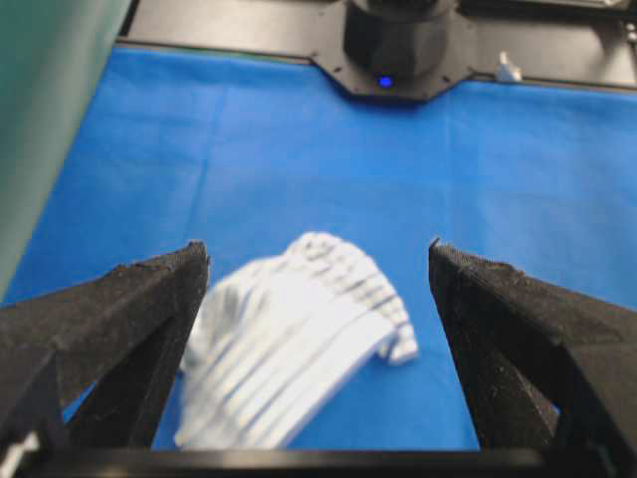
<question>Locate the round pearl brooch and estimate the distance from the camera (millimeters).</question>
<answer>This photo doesn't show any round pearl brooch.</answer>
<question>Give a pixel on the towel, and its distance along the optical axis in millimeters.</question>
<answer>x=290, y=340, 554 millimetres</answer>
